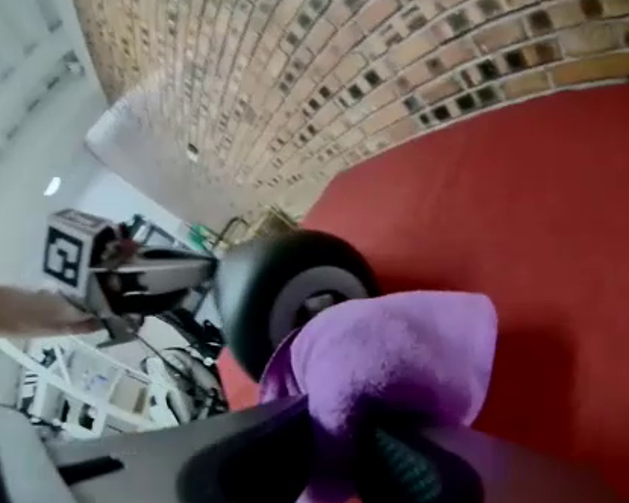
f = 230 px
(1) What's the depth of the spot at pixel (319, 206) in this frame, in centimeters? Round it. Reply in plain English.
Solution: Measured from the camera, the spot at pixel (319, 206) is 60 cm away.
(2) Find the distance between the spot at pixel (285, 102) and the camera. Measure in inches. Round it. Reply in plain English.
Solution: From the viewpoint of this photo, the spot at pixel (285, 102) is 32 in away.
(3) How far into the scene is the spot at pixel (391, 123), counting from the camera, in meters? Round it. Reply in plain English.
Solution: The spot at pixel (391, 123) sits 0.67 m from the camera.
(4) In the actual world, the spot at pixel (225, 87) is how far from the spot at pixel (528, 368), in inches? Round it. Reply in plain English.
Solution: As the crow flies, the spot at pixel (225, 87) to the spot at pixel (528, 368) is 49 in.
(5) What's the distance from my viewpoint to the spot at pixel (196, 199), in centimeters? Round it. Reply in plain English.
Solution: The spot at pixel (196, 199) appears at a camera distance of 305 cm.
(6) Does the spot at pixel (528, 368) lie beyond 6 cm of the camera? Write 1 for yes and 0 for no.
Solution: 1
